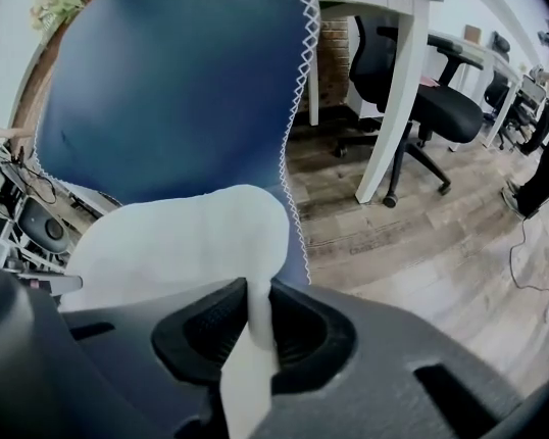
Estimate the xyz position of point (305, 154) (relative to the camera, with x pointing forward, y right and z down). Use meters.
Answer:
(0.886, 0.195, -0.390)

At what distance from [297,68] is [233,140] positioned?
0.11 m

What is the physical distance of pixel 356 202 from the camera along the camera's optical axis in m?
0.69

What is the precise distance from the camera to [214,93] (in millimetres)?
124

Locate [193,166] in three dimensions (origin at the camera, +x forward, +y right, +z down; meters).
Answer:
(0.199, -0.119, -0.077)

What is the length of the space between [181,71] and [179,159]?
11.7 cm

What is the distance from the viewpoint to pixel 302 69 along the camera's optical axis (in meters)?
0.10

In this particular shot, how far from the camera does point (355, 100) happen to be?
0.83 meters

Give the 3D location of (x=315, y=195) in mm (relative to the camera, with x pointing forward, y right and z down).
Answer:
(741, 203, -115)

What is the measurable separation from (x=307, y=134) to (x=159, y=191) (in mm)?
1029

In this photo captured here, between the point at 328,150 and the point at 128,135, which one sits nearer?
the point at 128,135

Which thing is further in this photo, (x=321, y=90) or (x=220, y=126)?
(x=321, y=90)

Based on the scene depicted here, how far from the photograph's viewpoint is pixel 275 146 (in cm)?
19.0

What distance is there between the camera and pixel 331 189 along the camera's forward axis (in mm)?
743

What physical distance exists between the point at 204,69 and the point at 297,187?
70.7 cm

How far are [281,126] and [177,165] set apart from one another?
0.524ft

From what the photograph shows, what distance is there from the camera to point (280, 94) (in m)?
0.12

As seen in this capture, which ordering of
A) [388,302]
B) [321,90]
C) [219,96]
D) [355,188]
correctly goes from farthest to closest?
[321,90] → [355,188] → [388,302] → [219,96]

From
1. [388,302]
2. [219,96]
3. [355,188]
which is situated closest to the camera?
[219,96]

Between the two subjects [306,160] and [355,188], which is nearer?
[355,188]

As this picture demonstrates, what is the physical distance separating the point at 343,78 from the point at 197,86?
1.18 meters

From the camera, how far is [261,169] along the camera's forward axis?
0.719 feet

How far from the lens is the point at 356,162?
796 mm
